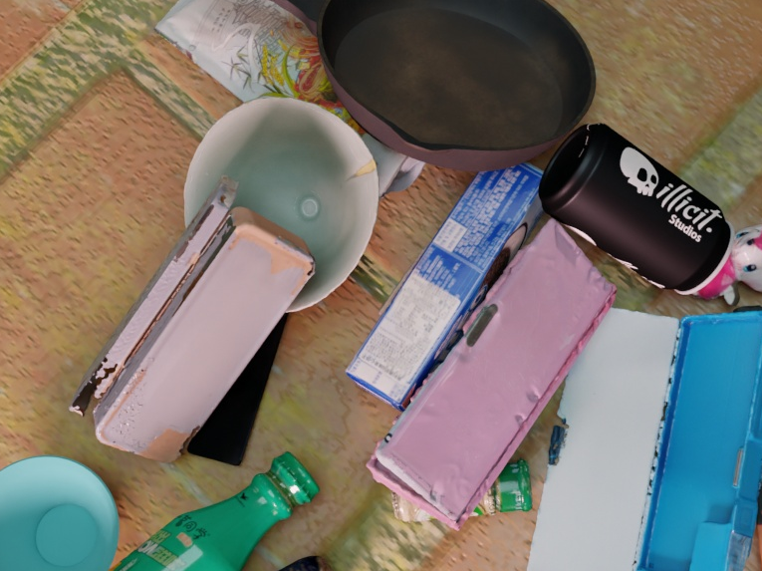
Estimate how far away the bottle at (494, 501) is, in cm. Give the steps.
Endpoints: (391, 499), (530, 484)
Physical size ≈ 11.1 cm
Size in pixels = √((530 - 391)² + (499 - 484)²) = 140 px
Focal length ≈ 910 px
Distance = focal length · physical size / size in pixels = 910 · 11.1 / 140 = 72.2 cm
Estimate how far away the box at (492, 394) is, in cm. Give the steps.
Endpoints: (584, 255), (406, 500)
Physical size ≈ 22.9 cm
Size in pixels = √((584 - 406)² + (500 - 255)²) = 303 px
Distance = focal length · physical size / size in pixels = 910 · 22.9 / 303 = 68.8 cm
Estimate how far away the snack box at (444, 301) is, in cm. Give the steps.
Endpoints: (531, 165), (369, 393)
Physical size ≈ 22.9 cm
Size in pixels = √((531 - 369)² + (393 - 165)²) = 280 px
Distance = focal length · physical size / size in pixels = 910 · 22.9 / 280 = 74.4 cm
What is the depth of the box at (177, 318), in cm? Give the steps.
Endpoints: (267, 219), (110, 447)
Physical size ≈ 21.7 cm
Size in pixels = √((267 - 110)² + (447 - 219)²) = 277 px
Distance = focal length · physical size / size in pixels = 910 · 21.7 / 277 = 71.3 cm
